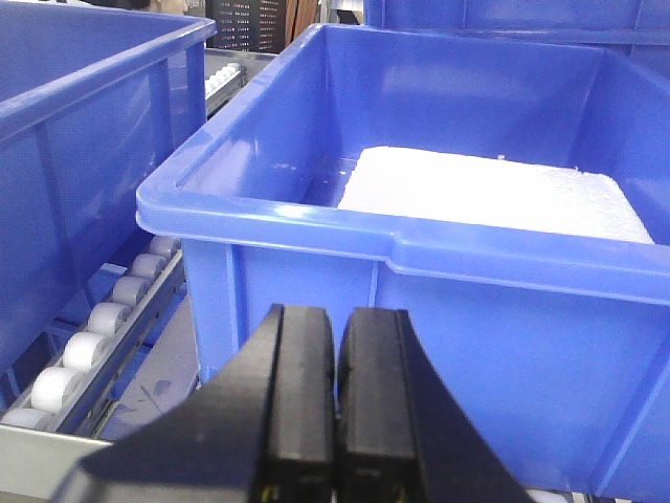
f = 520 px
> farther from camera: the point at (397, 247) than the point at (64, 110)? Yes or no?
no
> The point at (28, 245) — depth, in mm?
354
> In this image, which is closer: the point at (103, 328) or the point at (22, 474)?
point at (22, 474)
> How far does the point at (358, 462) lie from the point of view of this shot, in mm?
72
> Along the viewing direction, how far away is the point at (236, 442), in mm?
68
